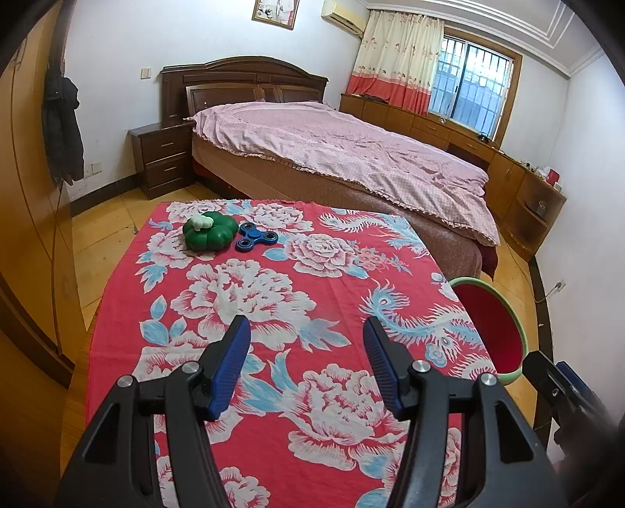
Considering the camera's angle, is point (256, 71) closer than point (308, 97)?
Yes

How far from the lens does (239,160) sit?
1229 mm

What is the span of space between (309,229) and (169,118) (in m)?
1.843

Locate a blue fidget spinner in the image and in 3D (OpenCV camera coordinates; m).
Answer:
(255, 237), at (-0.088, -0.034, 0.386)

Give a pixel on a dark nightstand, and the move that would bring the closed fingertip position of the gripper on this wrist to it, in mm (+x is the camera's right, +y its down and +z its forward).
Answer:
(161, 158), offset (-1037, -735, 1217)

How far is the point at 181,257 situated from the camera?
1.102ft

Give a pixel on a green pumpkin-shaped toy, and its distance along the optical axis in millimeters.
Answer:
(208, 231), 350 millimeters

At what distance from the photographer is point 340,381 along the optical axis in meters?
0.233

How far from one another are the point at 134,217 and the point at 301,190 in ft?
3.753

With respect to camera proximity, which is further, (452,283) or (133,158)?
(133,158)

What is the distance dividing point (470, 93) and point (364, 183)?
3172 mm

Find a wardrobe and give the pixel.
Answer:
(27, 235)

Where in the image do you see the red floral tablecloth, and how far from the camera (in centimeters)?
(273, 313), 29.0 centimeters

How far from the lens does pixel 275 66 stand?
6.119 ft

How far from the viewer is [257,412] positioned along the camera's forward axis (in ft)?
0.638

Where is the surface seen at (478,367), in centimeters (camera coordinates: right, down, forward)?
(23.9, 15.3, 25.2)

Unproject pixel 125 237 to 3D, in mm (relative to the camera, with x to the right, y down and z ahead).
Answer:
(-1101, -125, 1120)

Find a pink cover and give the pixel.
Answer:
(343, 156)

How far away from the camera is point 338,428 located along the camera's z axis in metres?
0.192

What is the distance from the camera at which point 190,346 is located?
23.5cm

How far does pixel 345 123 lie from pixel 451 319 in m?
2.102

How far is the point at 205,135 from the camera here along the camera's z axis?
4.374ft

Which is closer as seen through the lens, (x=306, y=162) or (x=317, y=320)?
(x=317, y=320)
